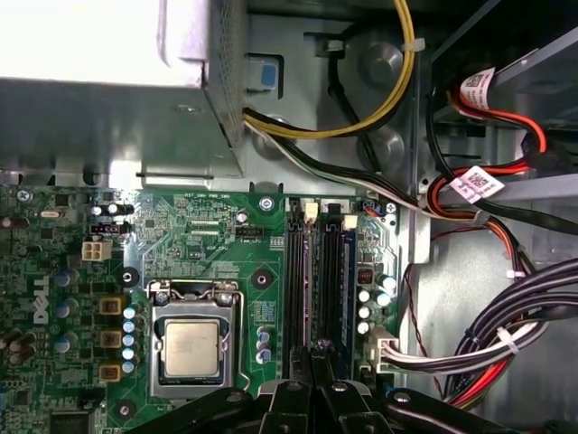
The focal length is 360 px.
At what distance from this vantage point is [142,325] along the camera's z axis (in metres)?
0.201

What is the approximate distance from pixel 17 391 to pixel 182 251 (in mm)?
119

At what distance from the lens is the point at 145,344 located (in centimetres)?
20.1

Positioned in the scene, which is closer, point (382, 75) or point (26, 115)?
point (26, 115)

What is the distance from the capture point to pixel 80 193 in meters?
0.198

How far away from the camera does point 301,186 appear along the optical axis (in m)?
0.218

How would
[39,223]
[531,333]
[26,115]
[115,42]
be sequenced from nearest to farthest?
[115,42] < [26,115] < [531,333] < [39,223]

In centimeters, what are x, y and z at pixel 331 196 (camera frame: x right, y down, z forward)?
(2.6, -1.5, 21.1)

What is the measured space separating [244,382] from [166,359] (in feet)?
0.151

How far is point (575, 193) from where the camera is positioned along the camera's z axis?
0.351ft

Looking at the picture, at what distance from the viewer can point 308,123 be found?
0.720ft

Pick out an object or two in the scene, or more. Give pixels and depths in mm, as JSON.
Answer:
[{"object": "green motherboard", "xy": [208, 235], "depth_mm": 205}, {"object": "blue-green ram stick", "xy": [345, 272], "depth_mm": 196}, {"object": "processor socket", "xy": [191, 347], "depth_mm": 199}, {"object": "grey power supply", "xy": [89, 109], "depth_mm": 79}]

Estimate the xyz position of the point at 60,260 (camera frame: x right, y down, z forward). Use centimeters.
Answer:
(-12.7, 2.2, 19.8)

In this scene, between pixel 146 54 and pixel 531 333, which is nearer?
pixel 146 54

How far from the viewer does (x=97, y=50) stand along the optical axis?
0.062 meters

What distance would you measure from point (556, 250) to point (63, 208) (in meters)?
0.258

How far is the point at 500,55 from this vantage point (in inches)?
5.89

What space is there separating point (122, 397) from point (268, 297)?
0.329 ft
